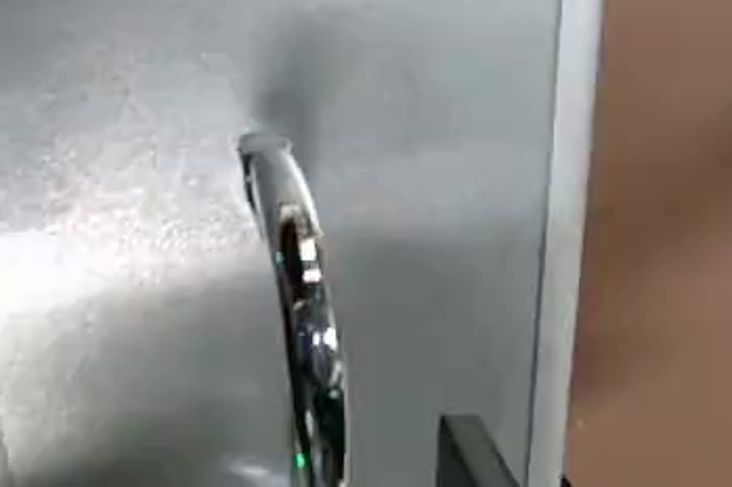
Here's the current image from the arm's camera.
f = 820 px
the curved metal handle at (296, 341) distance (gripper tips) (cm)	3.0
